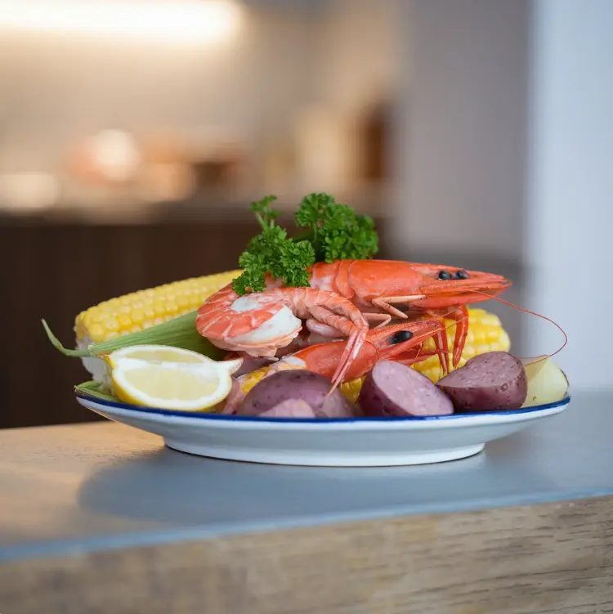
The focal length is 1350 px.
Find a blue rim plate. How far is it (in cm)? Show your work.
Pixel: (364, 419)
Endpoints: (78, 394), (565, 402)
Size in the image = √((565 − 78)² + (402 − 394)²) = 487 px
Physical size ≈ 22.5 cm
Depth = focal length × physical size ÷ size in the image = 1350 × 22.5 ÷ 487 = 62.4 cm
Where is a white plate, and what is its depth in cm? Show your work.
Pixel: (325, 436)
Endpoints: (80, 403), (558, 411)
Size in the image = √((558 − 80)² + (411 − 403)²) = 478 px
Physical size ≈ 21.7 cm
Depth = focal length × physical size ÷ size in the image = 1350 × 21.7 ÷ 478 = 61.3 cm
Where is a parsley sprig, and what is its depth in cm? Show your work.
Pixel: (306, 248)
Endpoints: (239, 264), (371, 218)
Size in the image = √((371 − 239)² + (264 − 218)²) = 140 px
Physical size ≈ 7.8 cm
Depth = focal length × physical size ÷ size in the image = 1350 × 7.8 ÷ 140 = 75.2 cm
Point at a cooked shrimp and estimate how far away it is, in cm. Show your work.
Pixel: (281, 321)
Endpoints: (196, 316), (368, 326)
Size in the image = √((368 − 196)² + (326 − 316)²) = 172 px
Physical size ≈ 8.8 cm
Depth = focal length × physical size ÷ size in the image = 1350 × 8.8 ÷ 172 = 69.1 cm
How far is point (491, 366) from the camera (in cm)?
64.5
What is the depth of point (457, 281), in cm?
75.9
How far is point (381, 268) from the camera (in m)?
0.747
